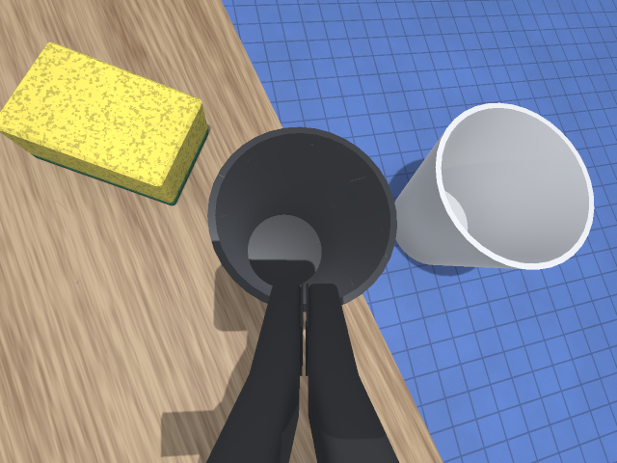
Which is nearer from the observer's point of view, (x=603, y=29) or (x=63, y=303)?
(x=63, y=303)

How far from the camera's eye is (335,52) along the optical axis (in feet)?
0.893

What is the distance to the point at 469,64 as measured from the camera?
0.294 metres

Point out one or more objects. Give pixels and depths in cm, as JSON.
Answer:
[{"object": "sponge", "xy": [106, 123], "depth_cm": 18.7}, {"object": "cup", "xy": [302, 214], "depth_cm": 22.4}]

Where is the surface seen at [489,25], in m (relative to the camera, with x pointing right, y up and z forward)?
(0.169, 0.192, 0.309)

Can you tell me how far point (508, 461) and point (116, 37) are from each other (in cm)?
40.4

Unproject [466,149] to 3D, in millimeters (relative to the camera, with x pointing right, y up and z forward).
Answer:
(101, 53, 211)

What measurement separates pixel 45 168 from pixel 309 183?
6.80 inches

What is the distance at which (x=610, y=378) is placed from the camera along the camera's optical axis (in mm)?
246

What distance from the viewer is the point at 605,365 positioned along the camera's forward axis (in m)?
0.248

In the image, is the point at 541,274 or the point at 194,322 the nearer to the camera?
the point at 194,322

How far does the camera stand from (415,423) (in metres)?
0.215

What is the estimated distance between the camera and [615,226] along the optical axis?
280mm

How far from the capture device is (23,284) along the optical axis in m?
0.196

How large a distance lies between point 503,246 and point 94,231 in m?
0.259

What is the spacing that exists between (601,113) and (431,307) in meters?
0.257

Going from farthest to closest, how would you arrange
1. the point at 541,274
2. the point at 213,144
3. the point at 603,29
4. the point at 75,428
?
1. the point at 603,29
2. the point at 541,274
3. the point at 213,144
4. the point at 75,428

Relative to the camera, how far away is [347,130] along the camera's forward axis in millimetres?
257
